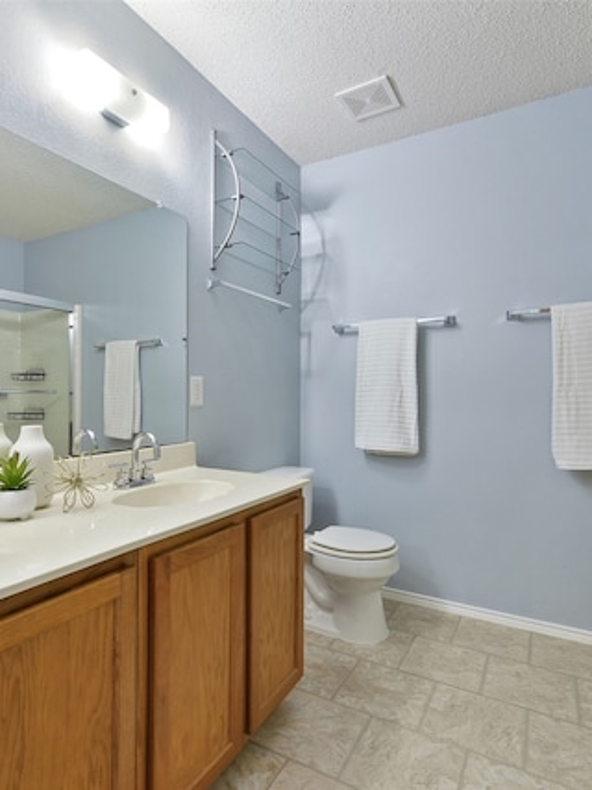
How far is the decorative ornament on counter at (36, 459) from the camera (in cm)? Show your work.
Endpoints: (20, 427), (52, 497)
Physical span ≈ 20.1 cm
Span in the image = √((52 − 20)² + (497 − 427)²) = 77 px
Focal length ≈ 450 px
Depth = focal length × physical span ÷ span in the image = 450 × 20.1 ÷ 77 = 117.5 cm
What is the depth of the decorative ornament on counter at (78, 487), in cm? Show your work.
Endpoints: (76, 455), (76, 511)
Physical span ≈ 16.1 cm
Span in the image = 511 − 455 = 56 px
Depth = focal length × physical span ÷ span in the image = 450 × 16.1 ÷ 56 = 129.4 cm
